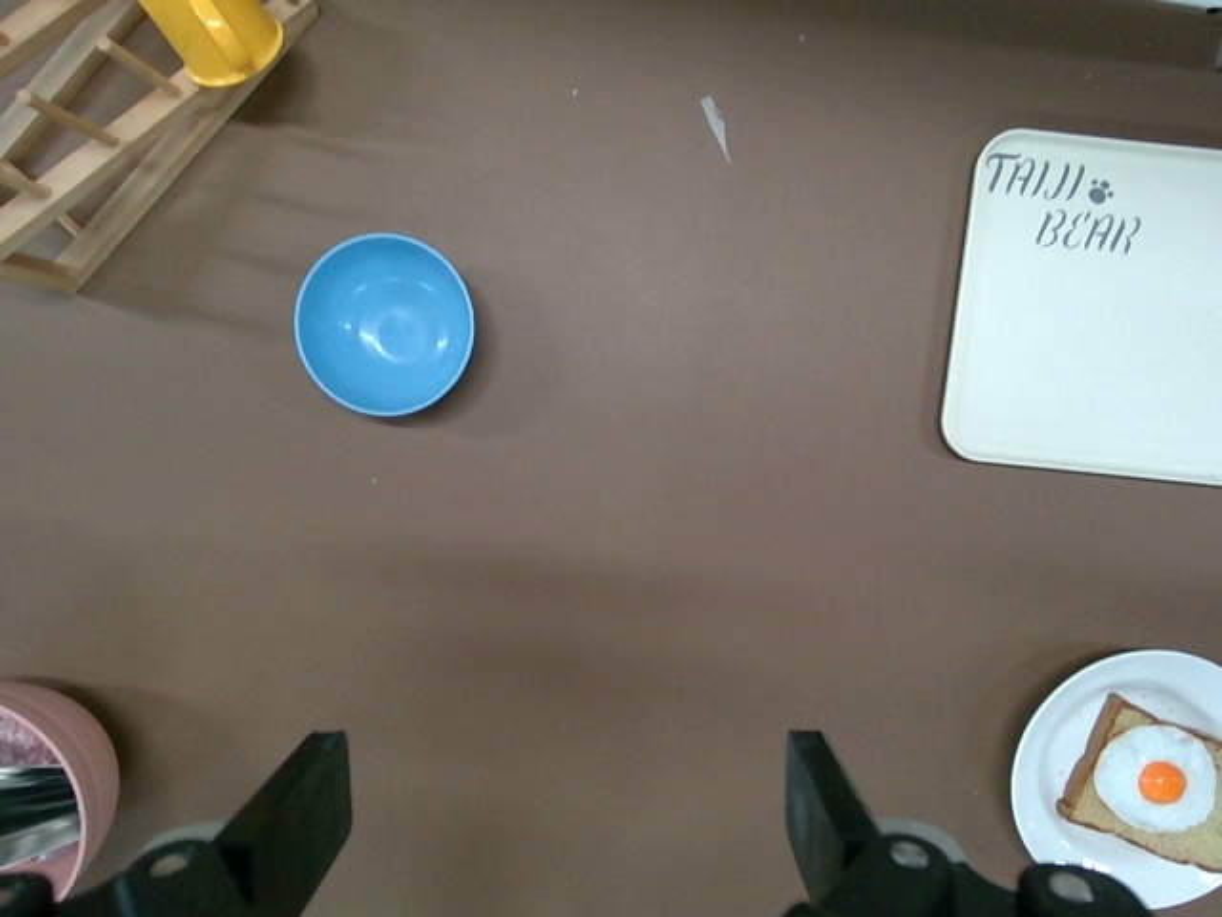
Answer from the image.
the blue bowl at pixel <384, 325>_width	131 mm
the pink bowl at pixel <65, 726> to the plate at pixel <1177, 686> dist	888 mm
